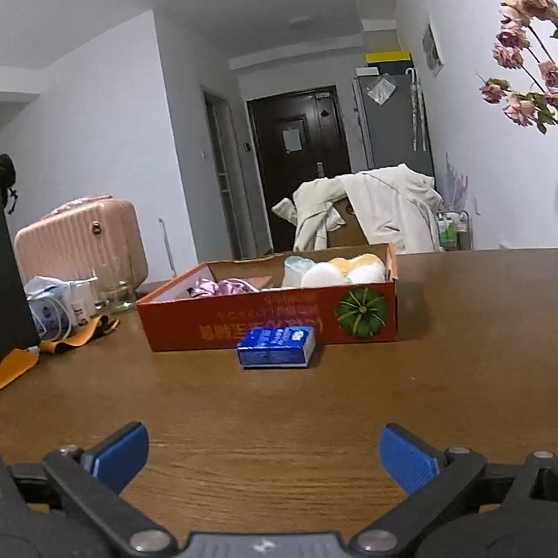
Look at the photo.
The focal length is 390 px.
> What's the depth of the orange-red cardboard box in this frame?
Approx. 44.8 cm
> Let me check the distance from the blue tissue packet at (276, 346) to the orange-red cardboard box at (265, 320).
Approx. 5.8 cm
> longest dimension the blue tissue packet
Approx. 8.4 cm
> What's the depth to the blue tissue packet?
Approx. 39.8 cm
